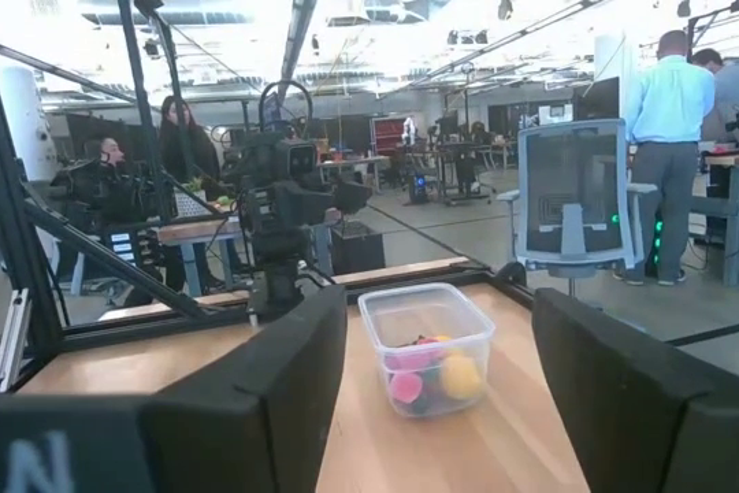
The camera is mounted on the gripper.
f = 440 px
- Euclidean distance to the container at (426,390) from fingertips: 0.346 meters
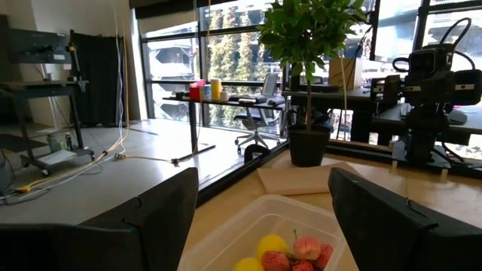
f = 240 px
- Euclidean distance to the container at (276,214) from fingertips: 0.243 meters
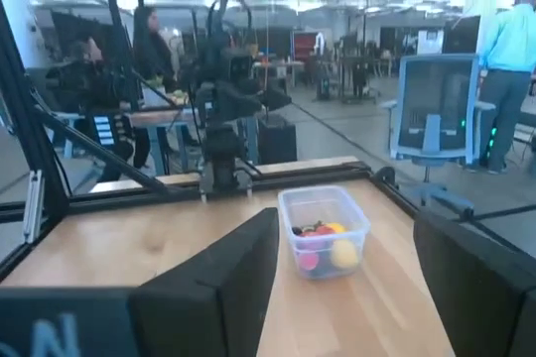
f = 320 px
- Euclidean distance to the container at (328,226) from fingertips: 0.450 meters
